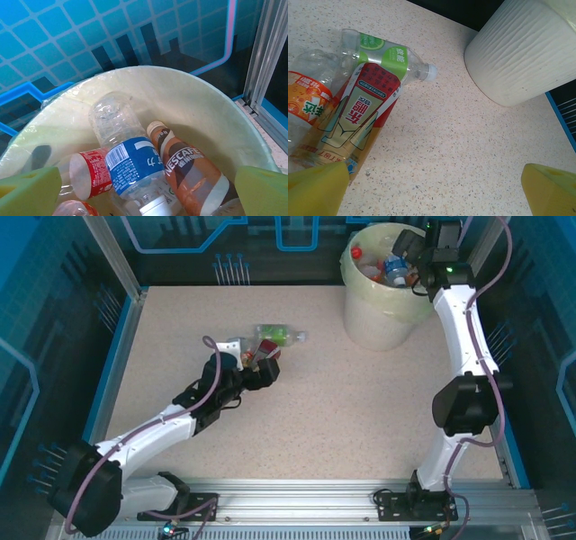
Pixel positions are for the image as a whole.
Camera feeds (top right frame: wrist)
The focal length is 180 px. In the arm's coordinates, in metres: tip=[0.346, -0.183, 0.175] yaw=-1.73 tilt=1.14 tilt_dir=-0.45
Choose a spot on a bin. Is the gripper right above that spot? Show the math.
Bin: at (522, 49)
Spot straight below the gripper: (363, 198)
Offset right in the image: about 0.209 m
Offset up in the image: about 0.259 m
Image right, in the arm's axes = (cos(yaw), sin(yaw)) = (cos(-1.73), sin(-1.73)) = (-0.159, -0.987)
Image up, in the arm's axes = (-sin(yaw), cos(yaw)) = (0.987, -0.159)
Move = offset right * image right + offset up * image up = 0.209 * (-0.159, -0.987) + 0.259 * (0.987, -0.159) = (0.222, -0.247) m
New position = tip + move = (0.346, -0.183) + (0.222, -0.247) = (0.568, -0.430) m
Length of the move = sqrt(0.222^2 + (-0.247)^2) = 0.332 m
Lined up (within 0.02 m)? 0.332 >= 0.02, so no
